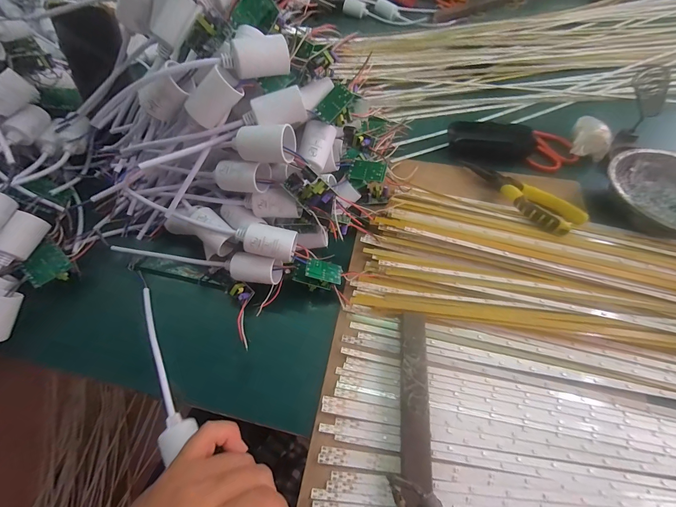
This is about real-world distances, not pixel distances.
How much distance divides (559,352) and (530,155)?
0.860 ft

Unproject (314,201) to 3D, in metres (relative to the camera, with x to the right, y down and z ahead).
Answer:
(-0.021, -0.047, 0.276)

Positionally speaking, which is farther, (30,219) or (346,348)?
(30,219)

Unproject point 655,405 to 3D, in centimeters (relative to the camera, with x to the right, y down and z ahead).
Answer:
(25.6, 12.3, 24.5)

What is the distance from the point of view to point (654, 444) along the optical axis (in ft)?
0.755

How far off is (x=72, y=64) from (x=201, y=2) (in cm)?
21.8

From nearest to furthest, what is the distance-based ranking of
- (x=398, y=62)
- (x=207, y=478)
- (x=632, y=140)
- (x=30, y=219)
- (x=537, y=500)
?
(x=207, y=478), (x=537, y=500), (x=30, y=219), (x=632, y=140), (x=398, y=62)

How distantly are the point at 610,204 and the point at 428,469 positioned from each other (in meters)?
0.377

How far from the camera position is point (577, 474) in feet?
0.728

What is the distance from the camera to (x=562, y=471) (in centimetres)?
22.3

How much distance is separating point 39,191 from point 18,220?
5.6cm

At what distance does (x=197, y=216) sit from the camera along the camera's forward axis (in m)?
0.282

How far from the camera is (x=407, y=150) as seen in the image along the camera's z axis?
1.367ft

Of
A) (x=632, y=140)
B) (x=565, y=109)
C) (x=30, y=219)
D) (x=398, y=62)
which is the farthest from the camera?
(x=398, y=62)

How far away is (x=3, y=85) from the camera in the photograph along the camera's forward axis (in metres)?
0.317

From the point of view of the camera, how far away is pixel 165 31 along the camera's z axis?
26.0 centimetres

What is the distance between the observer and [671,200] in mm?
356

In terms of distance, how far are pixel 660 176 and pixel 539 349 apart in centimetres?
28.7

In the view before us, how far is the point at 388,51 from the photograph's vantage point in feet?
1.841

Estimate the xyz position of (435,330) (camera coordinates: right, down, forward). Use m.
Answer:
(0.090, 0.071, 0.279)

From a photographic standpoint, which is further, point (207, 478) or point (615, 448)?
point (615, 448)

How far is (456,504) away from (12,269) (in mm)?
448

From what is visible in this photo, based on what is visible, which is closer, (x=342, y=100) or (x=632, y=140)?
(x=342, y=100)
